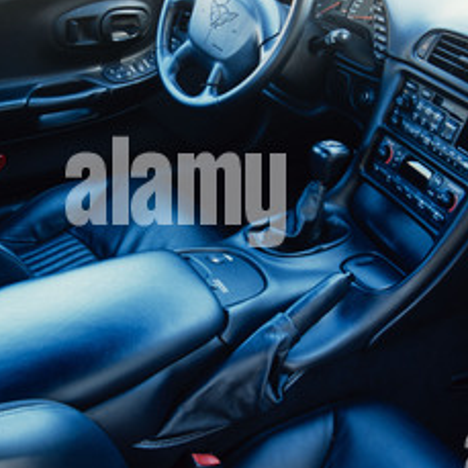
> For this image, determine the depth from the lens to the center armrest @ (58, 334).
1.103 m.
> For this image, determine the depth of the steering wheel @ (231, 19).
1.558 m.
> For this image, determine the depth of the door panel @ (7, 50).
1.890 m.
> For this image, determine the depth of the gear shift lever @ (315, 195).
1.526 m.
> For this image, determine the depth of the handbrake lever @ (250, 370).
1.205 m.
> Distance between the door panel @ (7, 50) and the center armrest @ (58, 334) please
0.935 m.
